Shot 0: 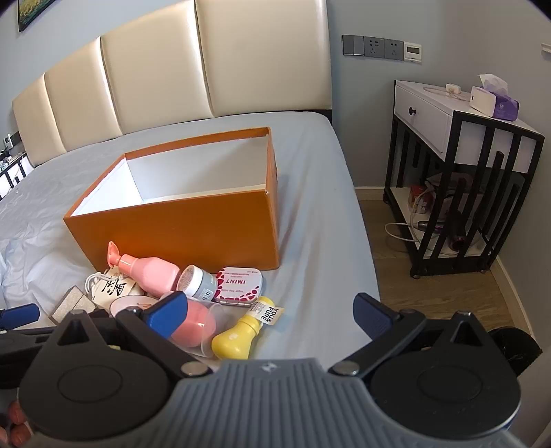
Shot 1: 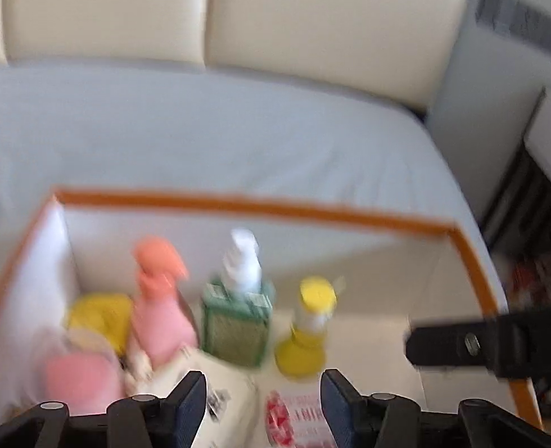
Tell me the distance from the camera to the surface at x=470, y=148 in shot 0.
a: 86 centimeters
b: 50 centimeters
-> b
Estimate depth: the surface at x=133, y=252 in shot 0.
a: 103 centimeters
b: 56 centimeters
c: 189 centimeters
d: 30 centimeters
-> d
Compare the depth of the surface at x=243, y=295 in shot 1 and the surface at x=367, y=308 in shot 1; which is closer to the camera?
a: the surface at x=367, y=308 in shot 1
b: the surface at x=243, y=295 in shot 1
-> b
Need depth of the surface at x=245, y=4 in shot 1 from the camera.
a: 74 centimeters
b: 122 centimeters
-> a
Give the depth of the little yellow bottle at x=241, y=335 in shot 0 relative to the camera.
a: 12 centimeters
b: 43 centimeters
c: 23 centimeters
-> c
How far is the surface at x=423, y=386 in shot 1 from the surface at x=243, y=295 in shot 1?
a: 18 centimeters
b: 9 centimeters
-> a
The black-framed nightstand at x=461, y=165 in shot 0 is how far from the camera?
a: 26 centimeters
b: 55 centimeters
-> b
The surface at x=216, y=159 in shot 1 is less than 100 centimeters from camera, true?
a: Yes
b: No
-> a
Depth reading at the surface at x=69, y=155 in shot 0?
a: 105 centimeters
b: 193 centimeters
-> a
